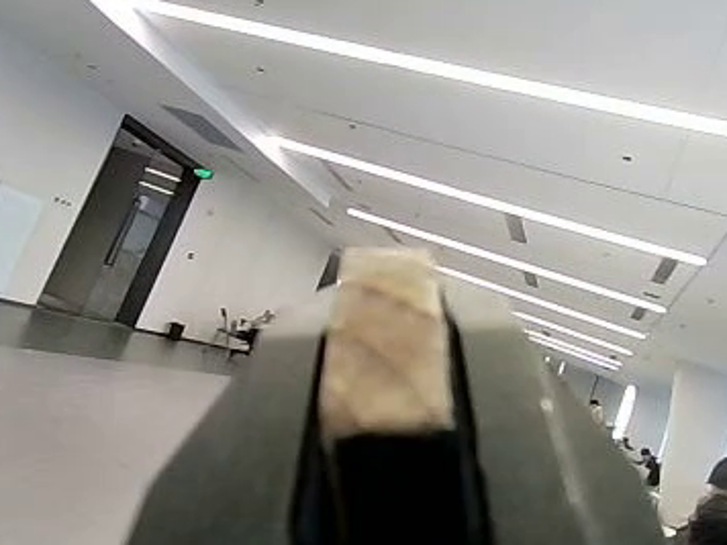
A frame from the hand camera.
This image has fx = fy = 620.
The estimated depth of pixel column 344, row 388 from the camera is 7 centimeters.
Measured in 3D, the distance from pixel column 501, row 399 to pixel column 417, row 343 is 1 centimeter.
The camera sees pixel column 346, row 423 at a depth of 6 centimeters.
As far as I can tell, pixel column 597, row 431 is 6 centimeters from the camera.
